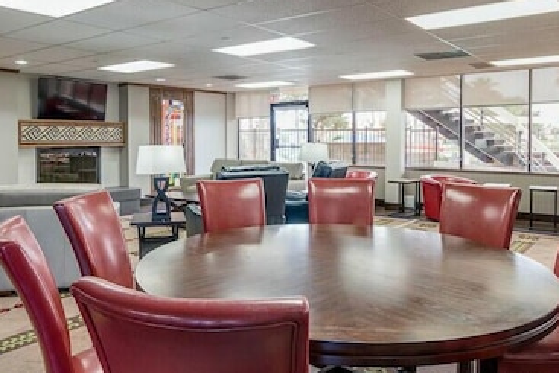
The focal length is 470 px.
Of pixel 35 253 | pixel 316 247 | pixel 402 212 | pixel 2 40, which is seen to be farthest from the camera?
pixel 402 212

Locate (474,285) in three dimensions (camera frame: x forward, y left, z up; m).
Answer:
(1.67, -0.68, -0.33)

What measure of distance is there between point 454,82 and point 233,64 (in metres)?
4.10

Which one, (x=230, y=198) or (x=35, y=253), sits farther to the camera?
(x=230, y=198)

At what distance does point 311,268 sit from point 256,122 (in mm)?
9450

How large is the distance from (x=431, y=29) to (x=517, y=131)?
430 cm

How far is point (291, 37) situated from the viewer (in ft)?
16.0

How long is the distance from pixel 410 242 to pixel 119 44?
4.25 metres

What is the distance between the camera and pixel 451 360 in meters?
1.23

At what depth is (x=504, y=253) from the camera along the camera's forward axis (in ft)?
7.06

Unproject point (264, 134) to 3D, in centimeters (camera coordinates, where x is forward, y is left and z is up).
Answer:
(1103, 36, 126)

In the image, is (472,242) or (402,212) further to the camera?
(402,212)

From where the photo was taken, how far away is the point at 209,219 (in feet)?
9.83

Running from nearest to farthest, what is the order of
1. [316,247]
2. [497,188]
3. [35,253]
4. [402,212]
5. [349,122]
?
1. [35,253]
2. [316,247]
3. [497,188]
4. [402,212]
5. [349,122]

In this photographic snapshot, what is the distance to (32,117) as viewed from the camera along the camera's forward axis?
7805mm

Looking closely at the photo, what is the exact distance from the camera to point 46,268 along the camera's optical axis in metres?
1.55

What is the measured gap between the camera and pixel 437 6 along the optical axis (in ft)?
12.3

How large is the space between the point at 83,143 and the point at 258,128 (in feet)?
13.4

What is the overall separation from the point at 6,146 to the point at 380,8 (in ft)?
20.6

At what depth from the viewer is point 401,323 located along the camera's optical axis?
4.35 feet

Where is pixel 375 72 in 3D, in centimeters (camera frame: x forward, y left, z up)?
(761, -159, 191)

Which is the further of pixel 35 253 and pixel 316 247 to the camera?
pixel 316 247

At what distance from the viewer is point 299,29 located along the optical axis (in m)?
4.51
